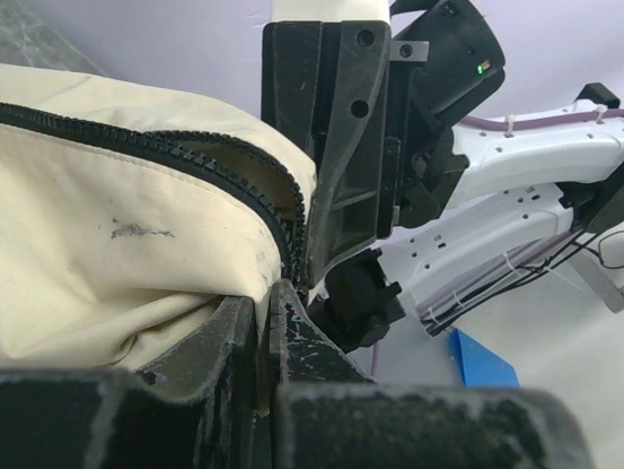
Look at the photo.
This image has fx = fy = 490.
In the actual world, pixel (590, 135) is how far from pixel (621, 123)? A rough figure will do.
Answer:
4 cm
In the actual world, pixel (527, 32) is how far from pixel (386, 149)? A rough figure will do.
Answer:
56 cm
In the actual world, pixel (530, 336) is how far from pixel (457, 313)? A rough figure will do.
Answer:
41 cm
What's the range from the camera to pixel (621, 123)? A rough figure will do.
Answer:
43 cm
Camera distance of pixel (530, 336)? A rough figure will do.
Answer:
116 cm
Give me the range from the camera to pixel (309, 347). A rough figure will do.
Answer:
9 cm
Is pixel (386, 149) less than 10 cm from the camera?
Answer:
Nope
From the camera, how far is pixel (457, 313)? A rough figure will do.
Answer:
86 cm
